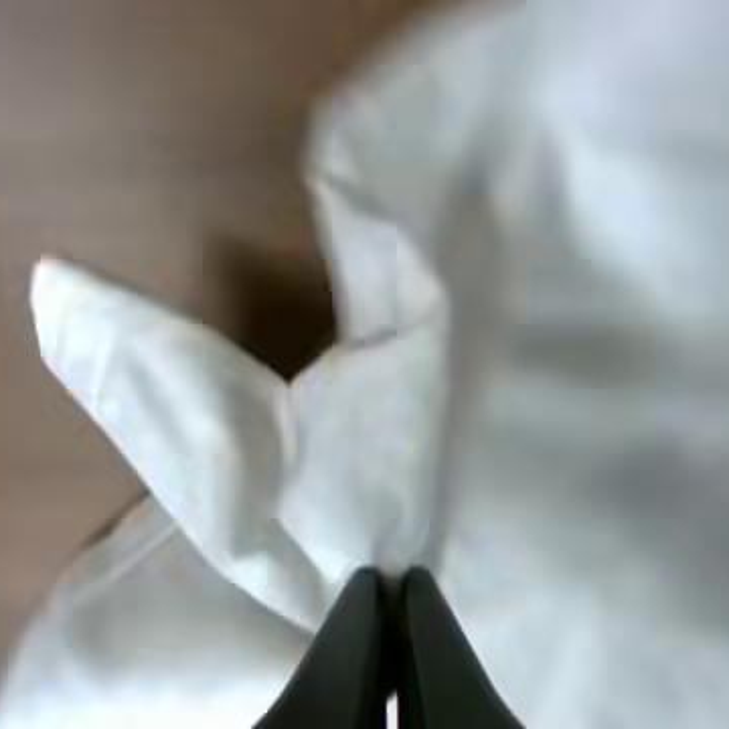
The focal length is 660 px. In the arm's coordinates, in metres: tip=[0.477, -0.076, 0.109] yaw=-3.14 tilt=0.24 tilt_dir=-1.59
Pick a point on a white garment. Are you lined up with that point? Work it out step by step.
White garment: at (665, 408)
Where the gripper would land: (393, 406)
Gap right in the picture ≈ 0.086 m
Gap up in the picture ≈ -0.002 m
Picture right, in the arm's axes = (cos(yaw), sin(yaw)) = (cos(-3.14), sin(-3.14)) = (-1.000, -0.002)
Picture up, in the arm's axes = (-sin(yaw), cos(yaw)) = (0.002, -1.000)
Move = gap right · picture right + gap up · picture up = 0.086 · (-1.000, -0.002) + (-0.002) · (0.002, -1.000) = (-0.086, 0.002) m
Goal = tip + move = (0.477, -0.076) + (-0.086, 0.002) = (0.391, -0.074) m
Distance to move = √((-0.086)² + 0.002²) = 0.086 m
Lined up (within 0.02 m)? 0.086 ≥ 0.02, so no
